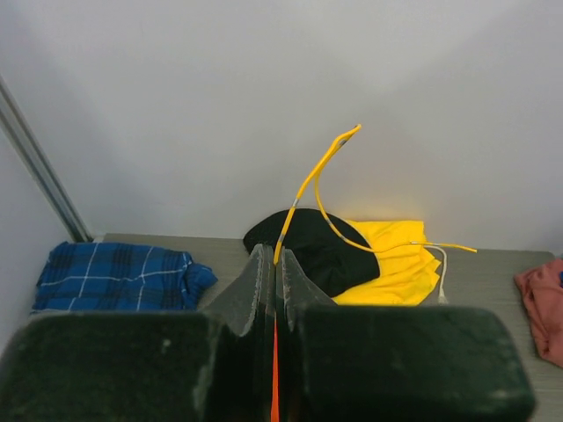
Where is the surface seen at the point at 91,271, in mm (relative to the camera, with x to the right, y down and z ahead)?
(-395, 121, 711)

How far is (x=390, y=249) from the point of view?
71.2 cm

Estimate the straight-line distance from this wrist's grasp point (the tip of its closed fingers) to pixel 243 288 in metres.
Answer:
0.056

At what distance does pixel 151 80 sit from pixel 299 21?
0.832ft

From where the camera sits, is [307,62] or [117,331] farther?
[307,62]

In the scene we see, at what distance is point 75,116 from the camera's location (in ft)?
2.002

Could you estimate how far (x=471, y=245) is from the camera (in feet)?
2.725

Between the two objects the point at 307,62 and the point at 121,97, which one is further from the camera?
the point at 121,97

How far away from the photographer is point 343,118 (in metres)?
0.597

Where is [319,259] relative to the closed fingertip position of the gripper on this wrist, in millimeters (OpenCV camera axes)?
(80, 78, 557)

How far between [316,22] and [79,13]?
1.114ft

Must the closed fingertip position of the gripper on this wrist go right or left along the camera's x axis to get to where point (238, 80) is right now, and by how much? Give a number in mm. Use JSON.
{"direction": "left", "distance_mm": 67}

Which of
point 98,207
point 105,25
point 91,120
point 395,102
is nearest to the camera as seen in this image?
point 105,25

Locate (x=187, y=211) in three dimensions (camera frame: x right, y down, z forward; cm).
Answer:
(-21.3, -0.3, 77.9)

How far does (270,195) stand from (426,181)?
318 millimetres

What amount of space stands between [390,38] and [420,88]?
0.327 ft

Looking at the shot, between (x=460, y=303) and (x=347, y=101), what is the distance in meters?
0.494

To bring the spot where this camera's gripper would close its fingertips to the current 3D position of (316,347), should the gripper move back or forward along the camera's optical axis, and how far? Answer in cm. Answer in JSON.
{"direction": "back", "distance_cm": 11.6}

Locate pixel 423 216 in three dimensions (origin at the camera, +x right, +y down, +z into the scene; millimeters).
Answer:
(313, 9, 763)

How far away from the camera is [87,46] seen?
0.522 m

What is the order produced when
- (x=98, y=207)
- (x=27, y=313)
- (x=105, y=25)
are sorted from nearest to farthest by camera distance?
(x=105, y=25)
(x=27, y=313)
(x=98, y=207)

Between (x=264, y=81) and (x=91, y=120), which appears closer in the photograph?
(x=264, y=81)

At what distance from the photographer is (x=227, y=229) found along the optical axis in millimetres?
819

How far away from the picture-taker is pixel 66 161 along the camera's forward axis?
68.5cm

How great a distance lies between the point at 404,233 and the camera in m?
0.722

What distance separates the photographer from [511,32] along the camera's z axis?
0.488m

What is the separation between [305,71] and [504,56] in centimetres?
29.8
